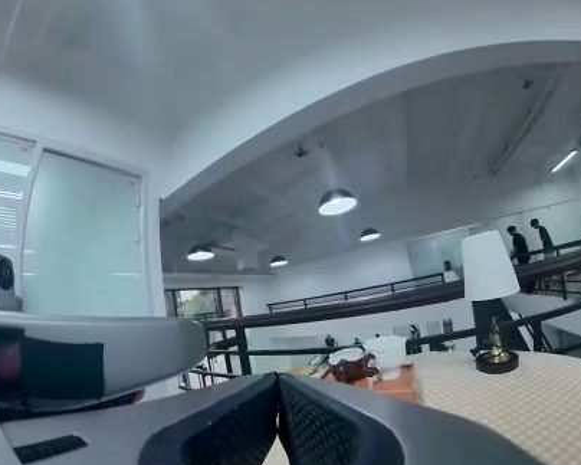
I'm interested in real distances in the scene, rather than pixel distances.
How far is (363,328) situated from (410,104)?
5.108 meters

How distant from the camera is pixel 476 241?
1.504ft

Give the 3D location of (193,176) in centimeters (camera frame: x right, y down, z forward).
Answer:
(-75.1, -45.6, 162.4)

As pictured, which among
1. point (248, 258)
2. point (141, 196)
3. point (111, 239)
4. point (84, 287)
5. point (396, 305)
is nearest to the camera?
point (396, 305)

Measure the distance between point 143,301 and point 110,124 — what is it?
160.2 cm

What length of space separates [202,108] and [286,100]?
1.027 metres

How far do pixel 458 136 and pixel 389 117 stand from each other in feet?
5.224

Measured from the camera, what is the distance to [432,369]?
0.503m

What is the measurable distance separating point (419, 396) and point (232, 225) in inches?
199.49

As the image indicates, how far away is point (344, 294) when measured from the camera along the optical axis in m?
5.572

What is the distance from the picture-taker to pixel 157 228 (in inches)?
64.87

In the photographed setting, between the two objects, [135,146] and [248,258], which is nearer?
[135,146]

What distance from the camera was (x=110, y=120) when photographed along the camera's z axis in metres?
1.566

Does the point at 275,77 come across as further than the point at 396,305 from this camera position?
Yes

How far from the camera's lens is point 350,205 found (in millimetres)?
2726

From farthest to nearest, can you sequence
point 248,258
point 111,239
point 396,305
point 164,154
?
1. point 248,258
2. point 164,154
3. point 111,239
4. point 396,305

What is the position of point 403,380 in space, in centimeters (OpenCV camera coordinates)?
(25.2, 31.3, 37.3)

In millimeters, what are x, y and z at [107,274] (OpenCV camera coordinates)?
(-1296, 245, 1233)

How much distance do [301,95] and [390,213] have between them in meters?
4.721

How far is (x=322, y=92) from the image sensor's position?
46.64 inches

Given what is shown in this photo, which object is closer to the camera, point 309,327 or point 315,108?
point 315,108

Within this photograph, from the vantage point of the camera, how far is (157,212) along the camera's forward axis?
1.697 metres

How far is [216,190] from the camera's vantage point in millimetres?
3880
